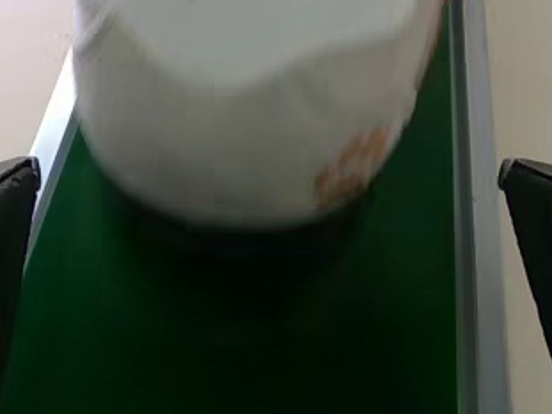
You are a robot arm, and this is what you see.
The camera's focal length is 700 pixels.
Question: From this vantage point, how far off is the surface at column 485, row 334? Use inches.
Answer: The surface at column 485, row 334 sits about 5 in away.

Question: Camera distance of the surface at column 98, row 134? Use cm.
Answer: Roughly 10 cm from the viewpoint.

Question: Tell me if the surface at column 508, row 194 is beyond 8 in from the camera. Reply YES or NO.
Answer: NO

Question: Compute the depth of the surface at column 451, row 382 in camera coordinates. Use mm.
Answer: 111 mm, roughly.

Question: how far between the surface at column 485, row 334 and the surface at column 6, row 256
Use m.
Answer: It comes to 0.07 m.

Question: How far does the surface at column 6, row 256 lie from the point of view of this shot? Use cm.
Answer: 8 cm.

